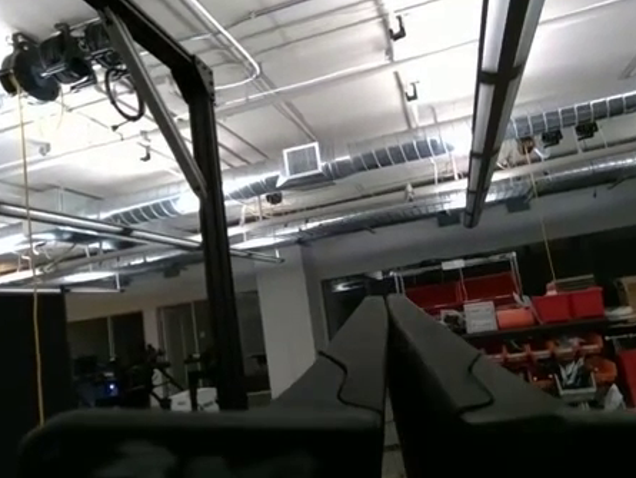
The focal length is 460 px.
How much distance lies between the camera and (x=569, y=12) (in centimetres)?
278.7

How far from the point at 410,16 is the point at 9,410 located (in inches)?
115.83

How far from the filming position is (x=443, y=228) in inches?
203.97

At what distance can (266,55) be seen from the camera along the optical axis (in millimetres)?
2912

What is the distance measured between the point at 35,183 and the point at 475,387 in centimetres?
479.9

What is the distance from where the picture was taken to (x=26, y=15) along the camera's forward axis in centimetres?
244.7

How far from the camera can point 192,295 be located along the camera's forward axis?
5022 mm

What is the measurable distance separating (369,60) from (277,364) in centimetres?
339.7

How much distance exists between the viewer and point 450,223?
517.5 cm

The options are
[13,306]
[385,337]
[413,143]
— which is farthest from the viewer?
[413,143]

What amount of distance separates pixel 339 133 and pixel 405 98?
68.6 centimetres

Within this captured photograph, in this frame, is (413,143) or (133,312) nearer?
(413,143)

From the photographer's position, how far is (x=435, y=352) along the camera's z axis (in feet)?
0.24

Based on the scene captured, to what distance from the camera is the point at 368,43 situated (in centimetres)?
291.8

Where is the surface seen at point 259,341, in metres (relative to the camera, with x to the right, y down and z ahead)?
(-0.663, 1.167, 5.315)

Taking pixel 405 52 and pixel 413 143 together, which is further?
pixel 413 143

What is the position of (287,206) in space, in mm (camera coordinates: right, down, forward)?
(-331, -361, 5210)

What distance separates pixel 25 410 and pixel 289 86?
2.44 metres

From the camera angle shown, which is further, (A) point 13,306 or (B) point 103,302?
(B) point 103,302

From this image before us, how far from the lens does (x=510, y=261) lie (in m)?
4.89

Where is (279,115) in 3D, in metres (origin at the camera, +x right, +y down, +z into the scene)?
(-0.298, -0.966, 3.617)

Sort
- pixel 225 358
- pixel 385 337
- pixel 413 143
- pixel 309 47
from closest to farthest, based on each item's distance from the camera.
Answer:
pixel 385 337 < pixel 225 358 < pixel 309 47 < pixel 413 143

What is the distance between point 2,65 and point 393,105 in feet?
8.52
